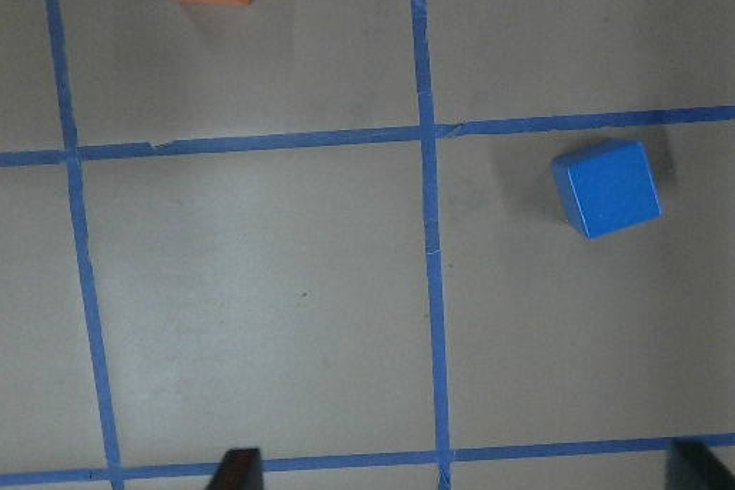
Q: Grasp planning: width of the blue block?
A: I'd estimate 2.3 inches.
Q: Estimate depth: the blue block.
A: 16.1 inches, roughly.
